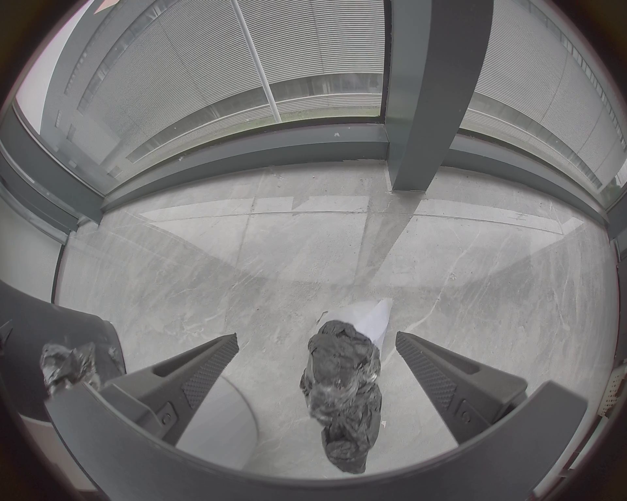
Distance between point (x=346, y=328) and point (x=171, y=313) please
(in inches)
13.3 inches
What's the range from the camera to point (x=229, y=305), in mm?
249 millimetres
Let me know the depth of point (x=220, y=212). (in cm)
32.1 centimetres
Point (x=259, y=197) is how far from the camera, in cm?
31.3 centimetres
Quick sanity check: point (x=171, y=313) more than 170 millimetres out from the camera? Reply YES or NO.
YES
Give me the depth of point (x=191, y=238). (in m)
0.315 metres
